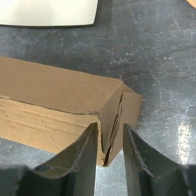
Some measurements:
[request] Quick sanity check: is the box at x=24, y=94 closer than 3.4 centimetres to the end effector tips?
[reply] No
